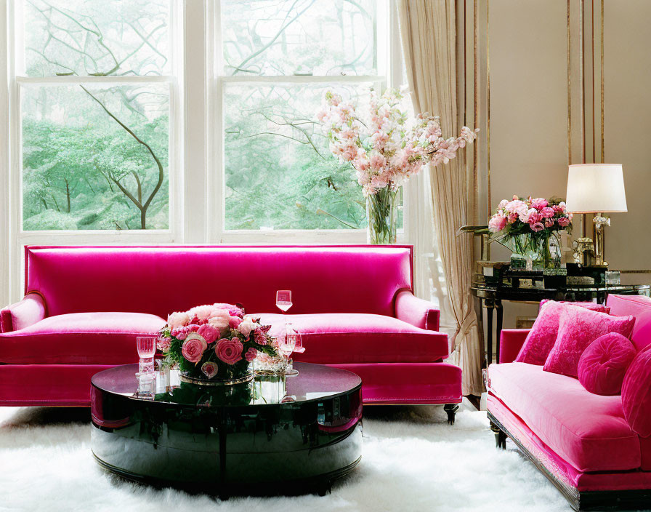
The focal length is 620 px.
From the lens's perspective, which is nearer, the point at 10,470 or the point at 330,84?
the point at 10,470

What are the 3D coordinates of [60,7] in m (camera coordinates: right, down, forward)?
(-1.82, -1.71, 4.28)

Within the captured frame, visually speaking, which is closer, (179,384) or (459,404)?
(179,384)

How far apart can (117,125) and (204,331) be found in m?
2.62

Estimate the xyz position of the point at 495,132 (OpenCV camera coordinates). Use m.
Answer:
(1.13, -0.82, 4.16)

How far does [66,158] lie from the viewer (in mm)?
4281

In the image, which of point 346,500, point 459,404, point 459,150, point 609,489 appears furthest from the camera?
point 459,150

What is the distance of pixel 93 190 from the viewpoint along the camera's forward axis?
4.29m

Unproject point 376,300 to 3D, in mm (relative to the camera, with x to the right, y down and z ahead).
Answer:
(304, 261, 3693)

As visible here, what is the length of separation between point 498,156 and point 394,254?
1.08 metres

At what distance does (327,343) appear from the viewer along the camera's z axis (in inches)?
120

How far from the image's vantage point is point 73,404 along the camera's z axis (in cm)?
295

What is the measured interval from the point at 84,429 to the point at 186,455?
1058 mm

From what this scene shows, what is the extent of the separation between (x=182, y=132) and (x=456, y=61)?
191 centimetres

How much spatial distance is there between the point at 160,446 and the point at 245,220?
240 centimetres

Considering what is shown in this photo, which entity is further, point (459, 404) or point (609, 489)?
point (459, 404)

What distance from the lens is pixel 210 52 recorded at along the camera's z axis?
166 inches

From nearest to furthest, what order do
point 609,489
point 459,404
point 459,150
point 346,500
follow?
point 609,489
point 346,500
point 459,404
point 459,150

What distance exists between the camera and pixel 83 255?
3662 millimetres

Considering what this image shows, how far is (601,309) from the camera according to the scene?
8.09 ft

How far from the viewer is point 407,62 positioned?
408 centimetres

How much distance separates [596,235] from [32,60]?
4.00 meters

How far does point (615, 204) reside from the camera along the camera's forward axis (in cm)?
350
